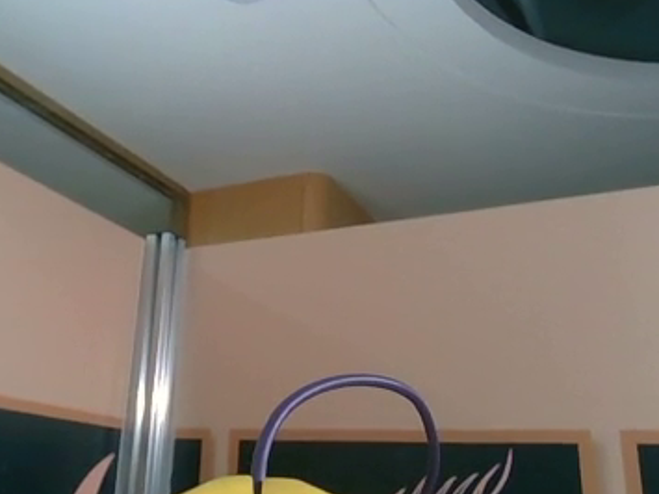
[request] I'd like the distance from the camera to point (502, 279).
(A) 67 centimeters
(B) 37 centimeters
[reply] (A)
[request] Taking 100 centimeters as the threshold, is point (116, 305) beyond it from the camera?
(A) Yes
(B) No
[reply] (B)
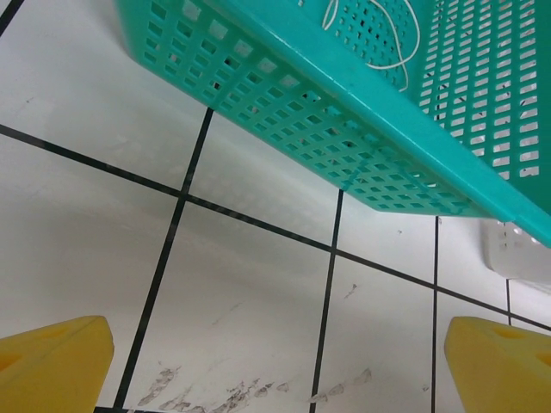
[request] I'd like the distance from the camera to point (139, 339).
(A) 15 centimeters
(B) 8 centimeters
(C) 29 centimeters
[reply] (A)
[request] Taking 9 centimeters as the threshold, is point (15, 141) beyond it from the camera?
(A) Yes
(B) No
[reply] (A)
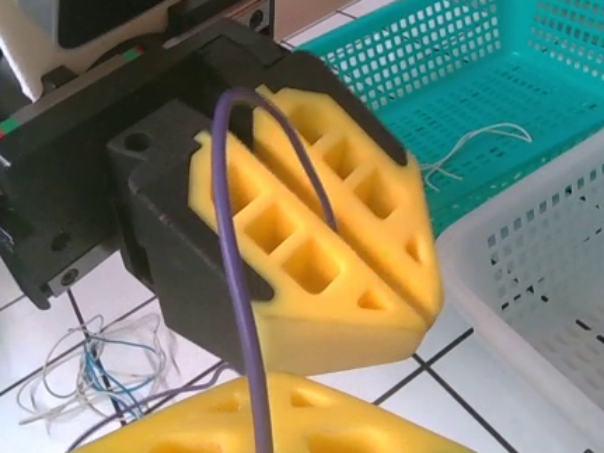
[request] I'd like the distance from the camera to point (561, 274).
(A) 88 centimeters
(B) 40 centimeters
(C) 18 centimeters
[reply] (B)
[request] Taking 28 centimeters as the threshold, is point (189, 198) beyond it from the camera?
(A) Yes
(B) No
[reply] (B)
